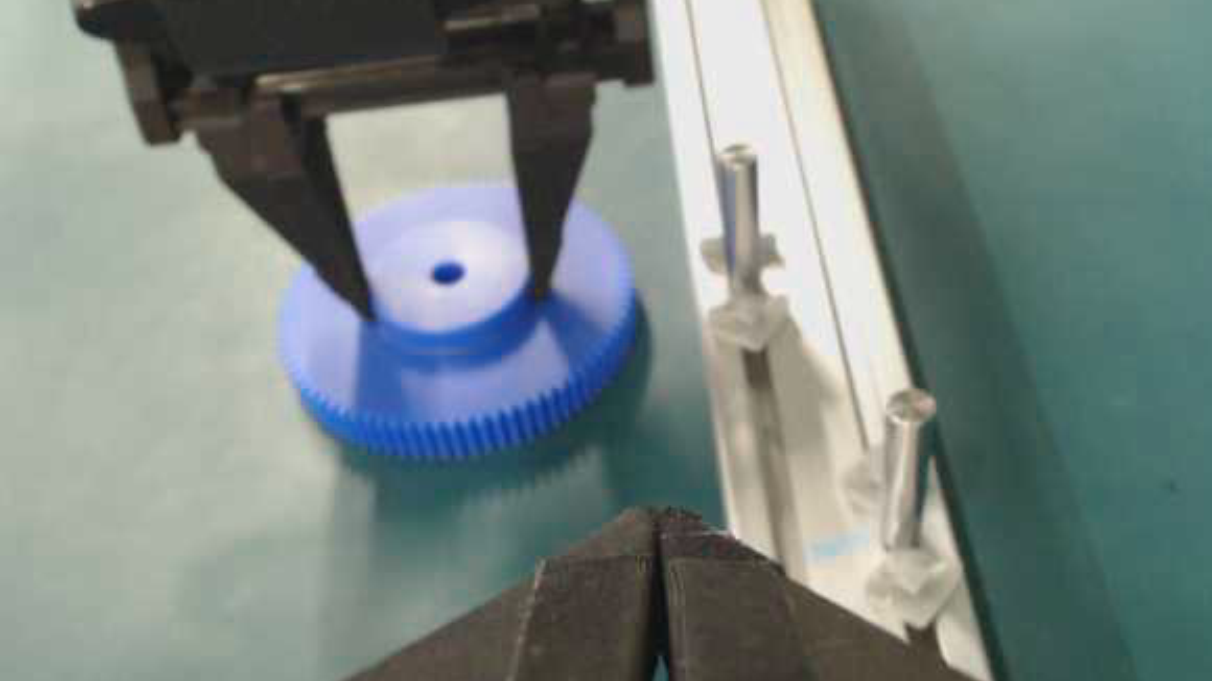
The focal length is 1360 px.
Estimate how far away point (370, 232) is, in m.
0.470
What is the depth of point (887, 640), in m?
0.111
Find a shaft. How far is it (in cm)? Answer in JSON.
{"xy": [905, 458], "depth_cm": 32.6}
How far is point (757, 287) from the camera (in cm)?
41.9
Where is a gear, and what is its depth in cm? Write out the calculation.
Position in the image: (471, 395)
Opposite edges: (278, 323), (634, 323)
Apparent span = 634 - 278 = 356 px
Actual span ~ 11.7 cm
Depth = focal length * actual span / apparent span = 1360 * 11.7 / 356 = 44.7 cm
